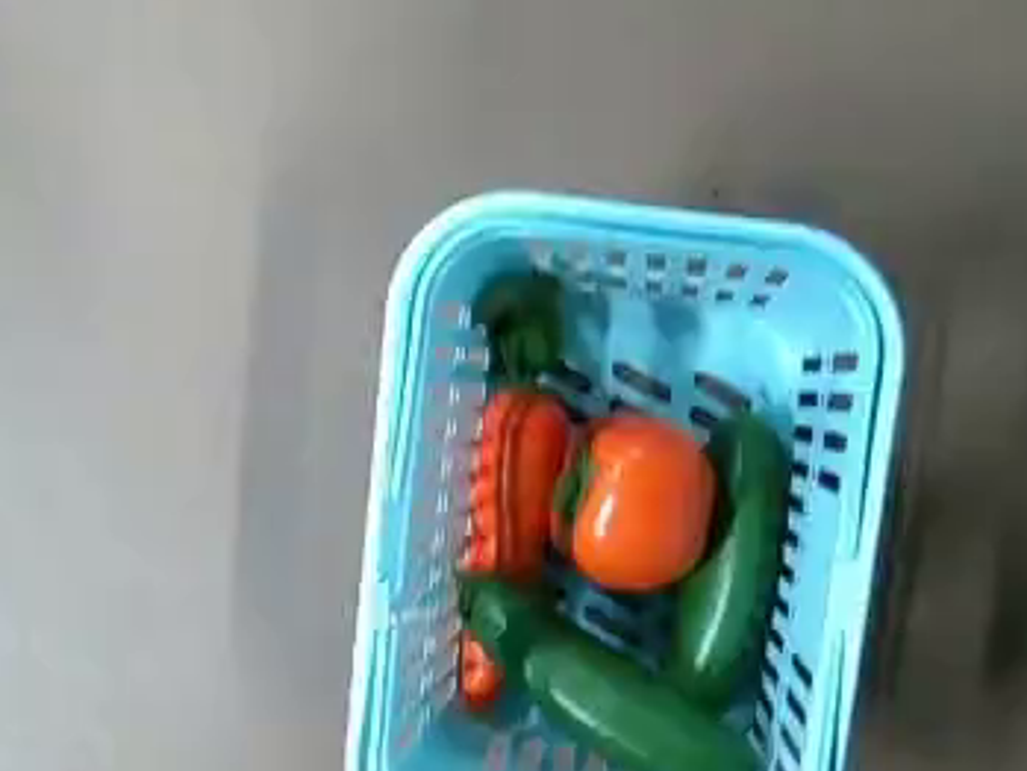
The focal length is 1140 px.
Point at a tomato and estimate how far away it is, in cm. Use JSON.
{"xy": [637, 504], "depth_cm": 51.7}
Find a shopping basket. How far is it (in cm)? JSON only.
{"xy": [834, 392], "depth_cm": 49.4}
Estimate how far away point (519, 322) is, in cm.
55.4
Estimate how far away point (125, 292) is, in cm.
58.5
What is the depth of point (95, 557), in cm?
60.3
